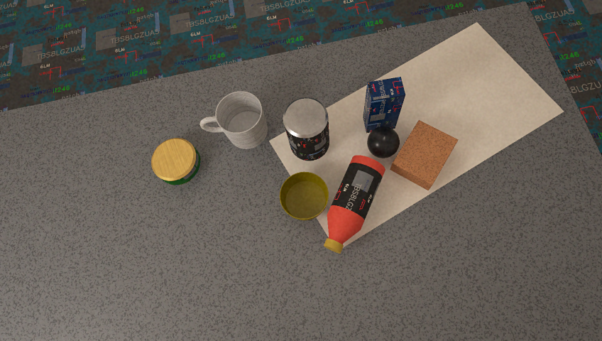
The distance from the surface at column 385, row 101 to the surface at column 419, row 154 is 12 cm.
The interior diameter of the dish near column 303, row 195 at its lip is 8 cm.
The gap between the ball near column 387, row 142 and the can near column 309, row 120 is 7 cm.
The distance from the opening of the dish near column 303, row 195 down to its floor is 3 cm.
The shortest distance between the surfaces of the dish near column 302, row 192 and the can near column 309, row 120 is 3 cm.
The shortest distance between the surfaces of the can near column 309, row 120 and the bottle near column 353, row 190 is 5 cm.
